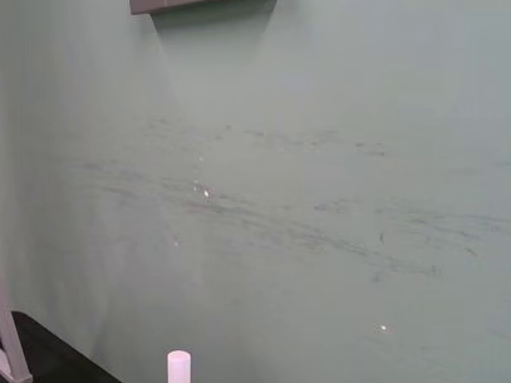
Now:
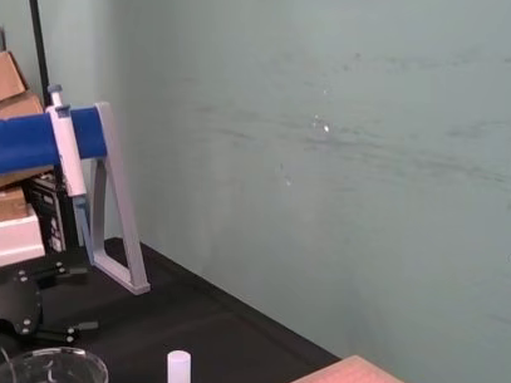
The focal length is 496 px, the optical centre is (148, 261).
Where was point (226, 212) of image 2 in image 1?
[120, 268]
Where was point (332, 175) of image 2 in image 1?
[215, 239]
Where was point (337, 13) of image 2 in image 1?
[205, 84]
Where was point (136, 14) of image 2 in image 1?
[14, 65]
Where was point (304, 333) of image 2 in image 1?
out of view
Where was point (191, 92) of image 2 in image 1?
[75, 147]
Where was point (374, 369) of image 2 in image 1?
out of view
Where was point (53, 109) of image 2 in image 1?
out of view
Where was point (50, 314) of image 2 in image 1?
out of view
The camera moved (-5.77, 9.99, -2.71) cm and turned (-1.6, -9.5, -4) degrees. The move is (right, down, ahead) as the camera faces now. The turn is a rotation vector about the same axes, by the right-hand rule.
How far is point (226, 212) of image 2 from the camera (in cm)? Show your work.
Same point in image 1: (120, 268)
Lens distortion: small
Corrected for the turn = (120, 268) rotated by (1.6, 9.5, 4) degrees = (202, 255)
Shift in y = 255 − 212 = 43 px
Pixels from centre = 255 − 261 = -6 px
Depth = (focal length × move down − pixels from centre × move ahead) / shift = (496 × 9.99 − (-6) × (-2.71)) / 43 = (4955.04 − 16.26) / 43 = 4938.78 / 43 = 114.9 cm
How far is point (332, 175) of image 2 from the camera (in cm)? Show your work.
Same point in image 1: (215, 239)
Lens distortion: small
Corrected for the turn = (215, 239) rotated by (1.6, 9.5, 4) degrees = (304, 232)
Shift in y = 232 − 175 = 57 px
Pixels from centre = 232 − 261 = -29 px
Depth = (focal length × move down − pixels from centre × move ahead) / shift = (496 × 9.99 − (-29) × (-2.71)) / 57 = (4955.04 − 78.59) / 57 = 4876.45 / 57 = 85.6 cm
